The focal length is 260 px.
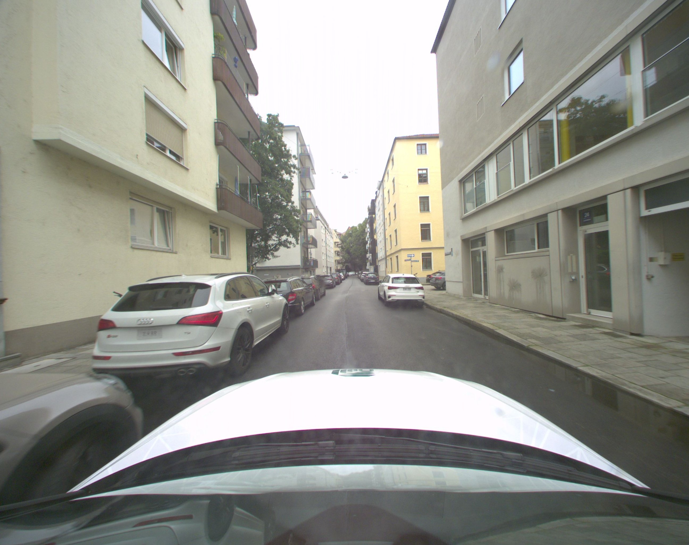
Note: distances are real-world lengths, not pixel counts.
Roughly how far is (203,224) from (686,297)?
1409 centimetres

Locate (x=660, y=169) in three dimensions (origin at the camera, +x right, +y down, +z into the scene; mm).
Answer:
(5450, -1751, 4521)

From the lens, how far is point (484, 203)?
35.4 ft

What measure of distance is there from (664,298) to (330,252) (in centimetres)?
6506

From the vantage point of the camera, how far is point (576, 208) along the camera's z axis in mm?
6665

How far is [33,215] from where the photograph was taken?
16.0 ft

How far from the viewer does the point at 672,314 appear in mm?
5142

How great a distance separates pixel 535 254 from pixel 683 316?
3.10m

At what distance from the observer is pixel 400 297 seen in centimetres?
1103

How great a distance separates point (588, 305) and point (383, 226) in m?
39.3

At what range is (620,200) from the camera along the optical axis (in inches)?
206

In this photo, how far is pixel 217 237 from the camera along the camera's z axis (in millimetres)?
12837

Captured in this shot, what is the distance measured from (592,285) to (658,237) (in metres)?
1.86

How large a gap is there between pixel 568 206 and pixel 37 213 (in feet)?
38.5

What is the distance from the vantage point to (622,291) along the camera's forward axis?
526cm

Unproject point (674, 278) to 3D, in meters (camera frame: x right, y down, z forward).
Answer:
(6.50, 0.15, 5.16)

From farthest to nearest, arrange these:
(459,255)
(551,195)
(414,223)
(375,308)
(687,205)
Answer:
(414,223) > (459,255) > (375,308) > (551,195) > (687,205)

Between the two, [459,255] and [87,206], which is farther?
[459,255]

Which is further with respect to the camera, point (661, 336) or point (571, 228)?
point (571, 228)

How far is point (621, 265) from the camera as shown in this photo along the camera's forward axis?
5246 mm

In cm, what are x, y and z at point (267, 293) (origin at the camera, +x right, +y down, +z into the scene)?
(-193, 52, 604)

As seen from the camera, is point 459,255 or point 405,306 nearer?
point 405,306

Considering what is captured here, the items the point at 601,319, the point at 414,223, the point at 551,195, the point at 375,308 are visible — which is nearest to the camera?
the point at 601,319
